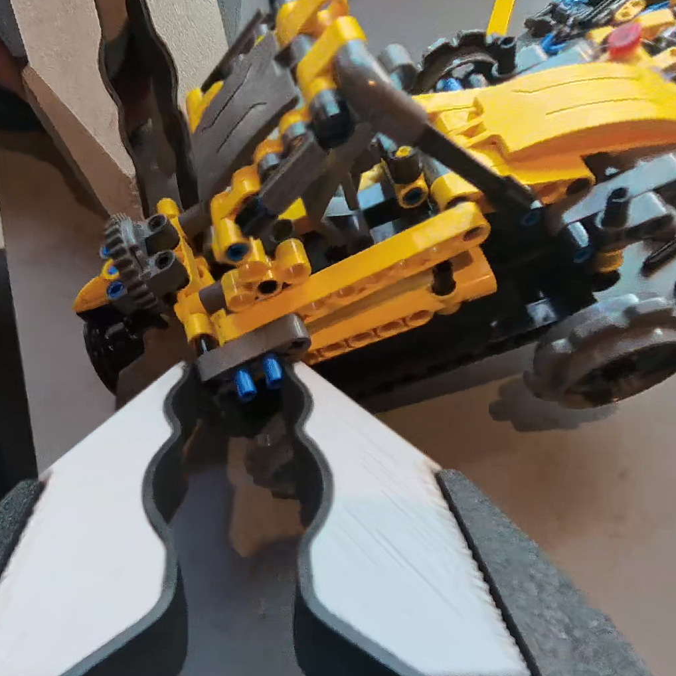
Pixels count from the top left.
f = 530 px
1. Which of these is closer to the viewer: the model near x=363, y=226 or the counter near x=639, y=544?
The model, by the look of it.
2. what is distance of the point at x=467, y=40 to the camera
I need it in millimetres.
182 millimetres or so.
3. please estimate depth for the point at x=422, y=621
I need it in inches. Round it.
3 inches from the camera.
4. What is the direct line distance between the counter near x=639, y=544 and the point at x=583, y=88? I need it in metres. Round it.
Roughly 0.12 metres.
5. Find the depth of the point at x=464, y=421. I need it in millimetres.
Looks like 180 millimetres.
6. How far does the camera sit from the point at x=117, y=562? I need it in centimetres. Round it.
The depth is 7 centimetres.
